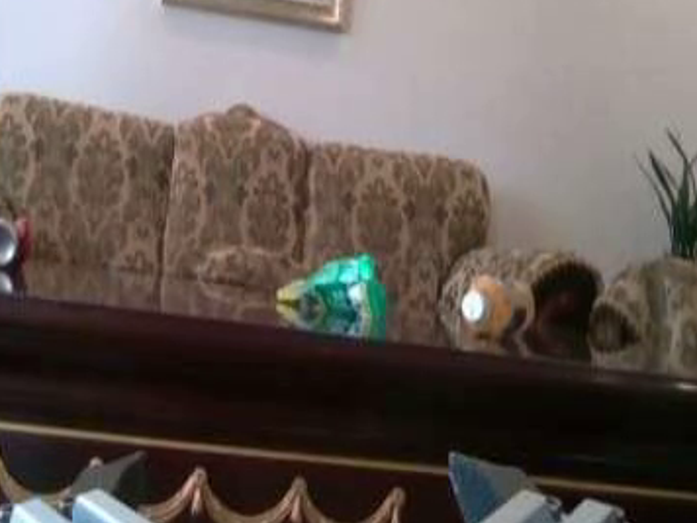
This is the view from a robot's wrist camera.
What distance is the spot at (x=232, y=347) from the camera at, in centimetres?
Depth: 66.2 centimetres.
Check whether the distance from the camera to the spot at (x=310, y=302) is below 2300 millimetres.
yes
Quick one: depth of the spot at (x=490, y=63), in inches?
I'd estimate 120.0 inches.
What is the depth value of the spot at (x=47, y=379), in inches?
Around 25.2 inches.
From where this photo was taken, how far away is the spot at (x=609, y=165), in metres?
3.172 metres or so.
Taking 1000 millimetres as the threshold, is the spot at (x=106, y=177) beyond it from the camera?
yes
